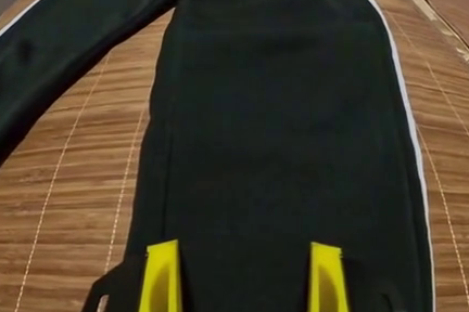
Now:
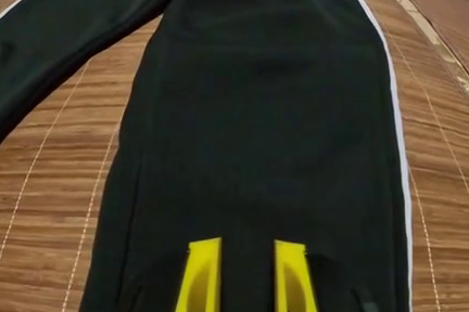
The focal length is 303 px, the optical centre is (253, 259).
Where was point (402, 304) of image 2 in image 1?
[422, 243]
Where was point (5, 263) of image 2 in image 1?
[47, 227]
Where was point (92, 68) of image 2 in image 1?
[115, 57]
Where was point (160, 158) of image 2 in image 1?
[189, 125]
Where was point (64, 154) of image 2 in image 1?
[97, 129]
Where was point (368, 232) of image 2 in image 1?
[384, 178]
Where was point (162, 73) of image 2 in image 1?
[182, 55]
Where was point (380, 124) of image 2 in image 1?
[386, 88]
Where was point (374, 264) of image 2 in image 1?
[392, 206]
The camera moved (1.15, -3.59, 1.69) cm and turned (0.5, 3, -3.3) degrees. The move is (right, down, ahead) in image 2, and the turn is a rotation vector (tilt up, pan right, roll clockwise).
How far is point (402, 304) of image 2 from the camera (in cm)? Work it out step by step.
Same point in image 1: (422, 243)
Lens distortion: too large to triangulate
Depth ≈ 19.2 cm
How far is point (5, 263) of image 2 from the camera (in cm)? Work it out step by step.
Same point in image 1: (47, 227)
Lens distortion: too large to triangulate
Depth ≈ 17.8 cm
